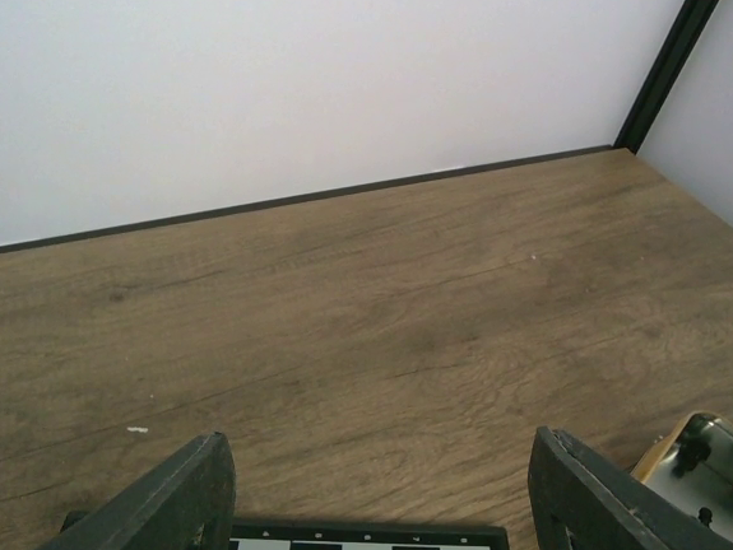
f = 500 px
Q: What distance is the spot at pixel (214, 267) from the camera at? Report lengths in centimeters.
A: 50.5 centimeters
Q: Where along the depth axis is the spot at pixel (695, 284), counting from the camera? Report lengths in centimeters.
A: 54.7 centimeters
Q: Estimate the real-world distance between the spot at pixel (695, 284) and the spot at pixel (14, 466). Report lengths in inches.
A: 25.9 inches
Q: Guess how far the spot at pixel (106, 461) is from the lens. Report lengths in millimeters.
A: 357 millimeters
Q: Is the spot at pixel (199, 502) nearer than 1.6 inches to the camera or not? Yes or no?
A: no
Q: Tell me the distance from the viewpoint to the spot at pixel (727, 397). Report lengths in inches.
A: 17.3 inches
